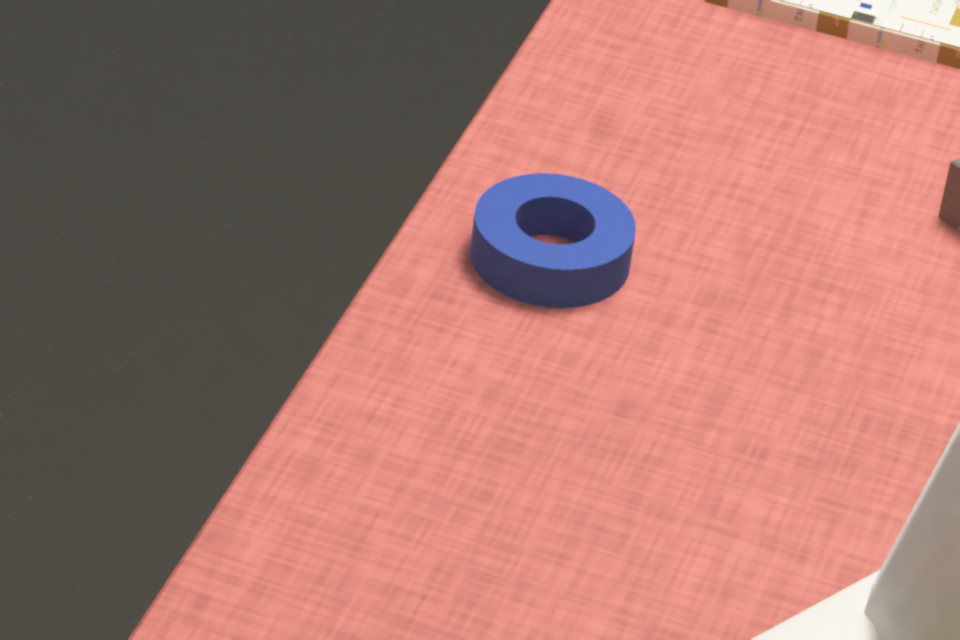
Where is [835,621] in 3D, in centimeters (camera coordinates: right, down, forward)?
(9.7, 8.2, 93.3)

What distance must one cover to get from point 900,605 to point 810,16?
64.3 centimetres

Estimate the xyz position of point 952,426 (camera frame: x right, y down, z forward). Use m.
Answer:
(0.180, 0.040, 1.305)

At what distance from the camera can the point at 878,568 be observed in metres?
1.24

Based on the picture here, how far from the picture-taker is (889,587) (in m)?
0.92

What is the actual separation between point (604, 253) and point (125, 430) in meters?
1.06

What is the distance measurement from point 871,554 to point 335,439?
0.20 meters

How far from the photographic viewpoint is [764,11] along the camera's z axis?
1.52m

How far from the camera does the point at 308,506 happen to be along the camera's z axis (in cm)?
123.2

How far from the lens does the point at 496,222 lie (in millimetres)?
1348

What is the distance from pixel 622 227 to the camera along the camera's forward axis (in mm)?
1354

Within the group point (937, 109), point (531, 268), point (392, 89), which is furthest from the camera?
point (392, 89)

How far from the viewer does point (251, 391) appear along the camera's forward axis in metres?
2.40

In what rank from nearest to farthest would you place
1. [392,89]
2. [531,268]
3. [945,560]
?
[945,560] → [531,268] → [392,89]

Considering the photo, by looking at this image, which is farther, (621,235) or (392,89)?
(392,89)

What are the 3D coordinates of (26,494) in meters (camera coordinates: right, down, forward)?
(-0.303, 0.117, 2.295)

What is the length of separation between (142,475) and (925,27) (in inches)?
37.23

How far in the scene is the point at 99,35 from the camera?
2741 millimetres

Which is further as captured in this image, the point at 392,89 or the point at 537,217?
the point at 392,89

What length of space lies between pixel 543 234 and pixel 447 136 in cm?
130.6

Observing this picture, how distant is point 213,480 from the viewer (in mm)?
2325

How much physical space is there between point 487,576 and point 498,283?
167mm
